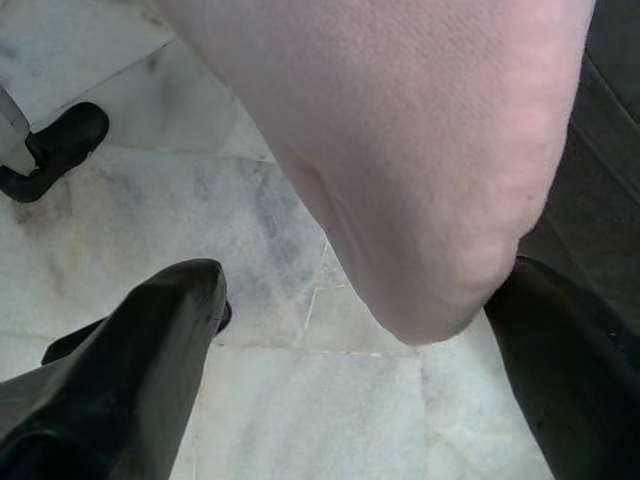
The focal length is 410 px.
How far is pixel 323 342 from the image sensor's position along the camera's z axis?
0.66 meters

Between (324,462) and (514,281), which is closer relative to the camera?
(514,281)

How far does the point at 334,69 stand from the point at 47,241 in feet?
2.32

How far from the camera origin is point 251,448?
2.048ft

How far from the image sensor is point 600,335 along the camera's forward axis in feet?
0.21

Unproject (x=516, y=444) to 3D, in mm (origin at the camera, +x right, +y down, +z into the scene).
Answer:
(354, 384, 716)

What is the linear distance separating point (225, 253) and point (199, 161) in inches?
6.01

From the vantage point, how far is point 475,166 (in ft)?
0.20

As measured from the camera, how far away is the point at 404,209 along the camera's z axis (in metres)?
0.07

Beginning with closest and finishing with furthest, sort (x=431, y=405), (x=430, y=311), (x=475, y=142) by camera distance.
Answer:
(x=475, y=142)
(x=430, y=311)
(x=431, y=405)

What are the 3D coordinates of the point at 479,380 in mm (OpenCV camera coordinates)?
(285, 267, 712)

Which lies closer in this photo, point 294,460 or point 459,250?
point 459,250

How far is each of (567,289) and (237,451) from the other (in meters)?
0.67

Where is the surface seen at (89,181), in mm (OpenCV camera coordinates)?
(-358, -76, 625)

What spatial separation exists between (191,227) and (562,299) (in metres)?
0.61

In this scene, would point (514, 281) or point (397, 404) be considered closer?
point (514, 281)

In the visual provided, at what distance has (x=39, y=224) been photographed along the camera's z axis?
624 millimetres

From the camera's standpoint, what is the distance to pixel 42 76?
63.3 centimetres

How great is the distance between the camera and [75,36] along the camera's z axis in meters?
0.64

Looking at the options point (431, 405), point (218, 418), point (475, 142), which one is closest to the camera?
point (475, 142)

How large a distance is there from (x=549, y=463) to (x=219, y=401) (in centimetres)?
62.7

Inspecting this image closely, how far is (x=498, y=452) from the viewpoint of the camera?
71.2 cm

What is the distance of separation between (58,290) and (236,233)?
0.29 metres
